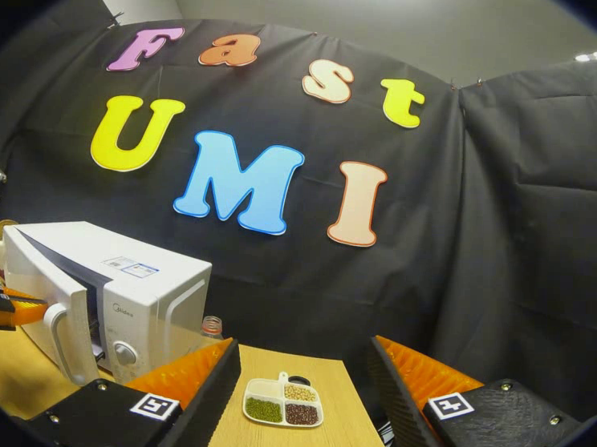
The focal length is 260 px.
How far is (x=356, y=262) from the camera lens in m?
0.783

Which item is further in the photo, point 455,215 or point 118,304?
point 455,215

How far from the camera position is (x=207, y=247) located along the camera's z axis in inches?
28.57

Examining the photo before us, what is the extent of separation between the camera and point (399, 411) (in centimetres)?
7.4

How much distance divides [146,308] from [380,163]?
0.805 metres

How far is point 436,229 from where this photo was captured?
0.818 meters

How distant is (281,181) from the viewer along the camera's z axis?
0.765m

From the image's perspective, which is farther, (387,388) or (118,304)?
(118,304)

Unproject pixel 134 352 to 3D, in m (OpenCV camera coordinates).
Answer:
(-0.238, 0.206, 0.271)

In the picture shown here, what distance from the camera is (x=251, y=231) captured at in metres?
0.746

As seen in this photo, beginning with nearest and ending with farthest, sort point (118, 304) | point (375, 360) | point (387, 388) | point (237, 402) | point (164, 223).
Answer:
point (387, 388) < point (375, 360) < point (118, 304) < point (237, 402) < point (164, 223)

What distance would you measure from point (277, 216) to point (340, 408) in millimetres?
598

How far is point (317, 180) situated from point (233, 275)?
41.3cm

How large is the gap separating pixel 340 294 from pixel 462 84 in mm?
1298

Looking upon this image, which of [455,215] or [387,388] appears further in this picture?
[455,215]

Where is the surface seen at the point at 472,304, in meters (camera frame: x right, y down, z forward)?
(0.537, 0.276, 0.631)

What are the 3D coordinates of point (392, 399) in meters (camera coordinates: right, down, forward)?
(0.043, 0.091, 0.086)

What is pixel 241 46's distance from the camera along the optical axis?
2.577ft

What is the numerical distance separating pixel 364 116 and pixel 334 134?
0.513ft

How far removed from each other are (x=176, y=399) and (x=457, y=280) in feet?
2.744

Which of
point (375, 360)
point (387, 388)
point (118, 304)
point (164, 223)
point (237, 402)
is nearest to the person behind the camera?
point (387, 388)

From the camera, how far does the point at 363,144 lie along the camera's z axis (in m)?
0.818

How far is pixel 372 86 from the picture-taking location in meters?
0.851
